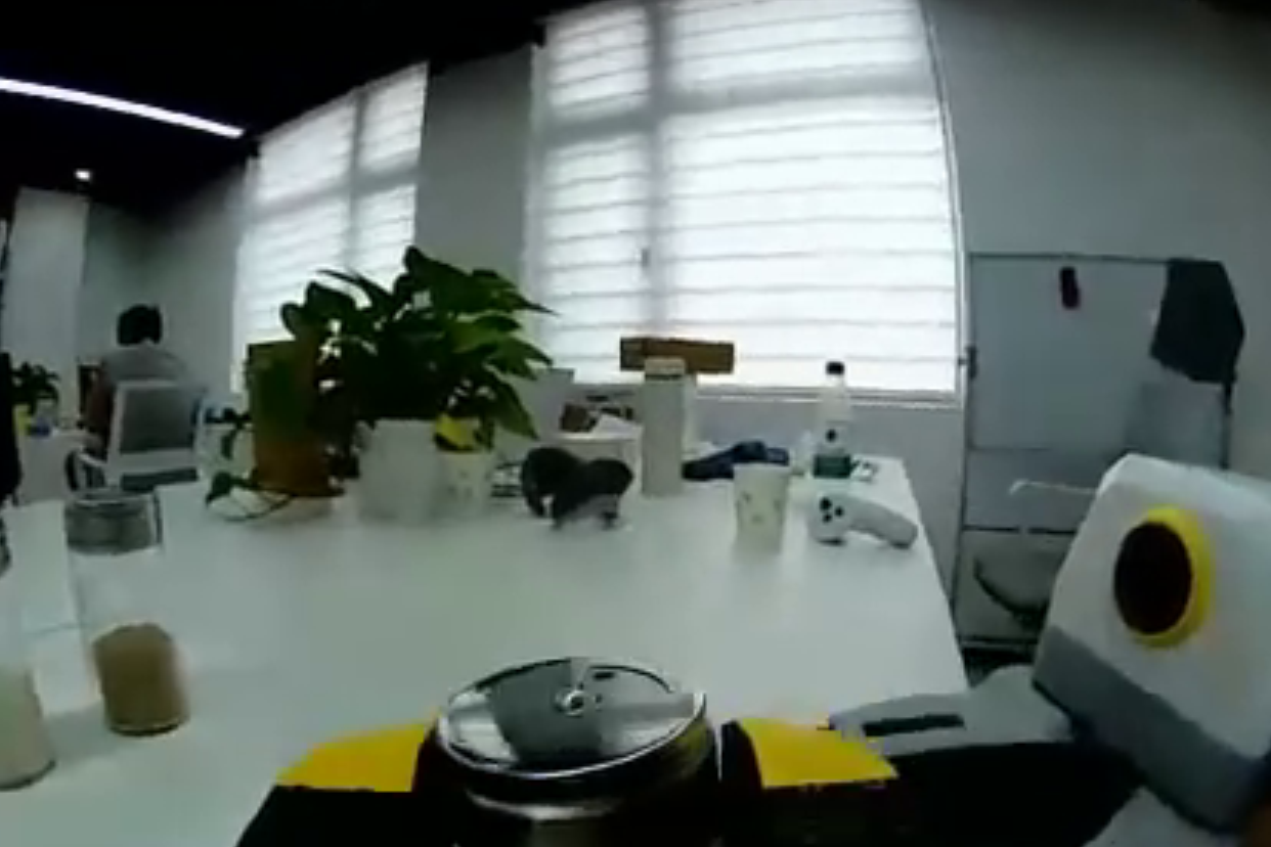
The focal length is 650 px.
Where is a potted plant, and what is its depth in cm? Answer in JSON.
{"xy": [419, 354], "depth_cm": 79.3}
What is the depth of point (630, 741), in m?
0.085
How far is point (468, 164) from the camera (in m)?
2.701
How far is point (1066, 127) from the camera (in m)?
1.514
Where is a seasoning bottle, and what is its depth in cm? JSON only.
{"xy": [118, 556], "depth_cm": 24.0}
